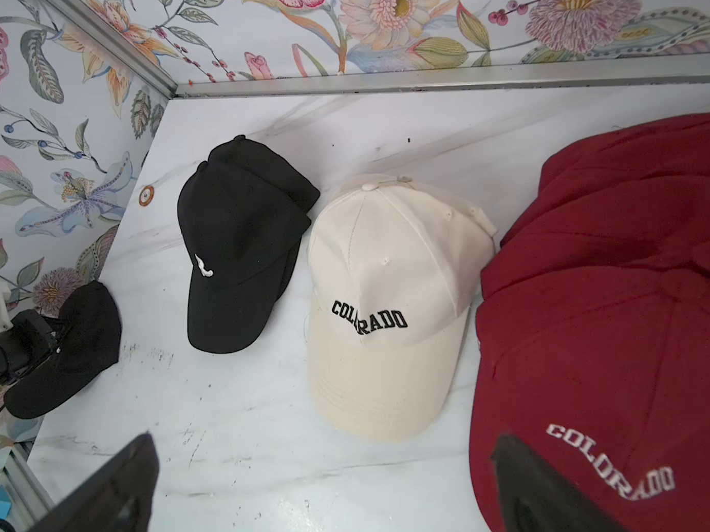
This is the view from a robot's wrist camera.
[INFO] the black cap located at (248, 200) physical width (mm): 151
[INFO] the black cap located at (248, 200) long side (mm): 265
